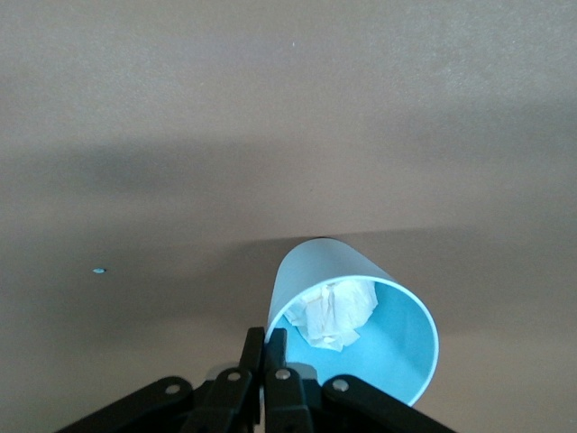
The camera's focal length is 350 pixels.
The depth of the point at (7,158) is 0.211 m.
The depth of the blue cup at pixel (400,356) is 0.170 m.
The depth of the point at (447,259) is 0.217 m.
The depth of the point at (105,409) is 0.099 m.
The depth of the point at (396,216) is 0.210 m.
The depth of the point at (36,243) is 0.227 m.
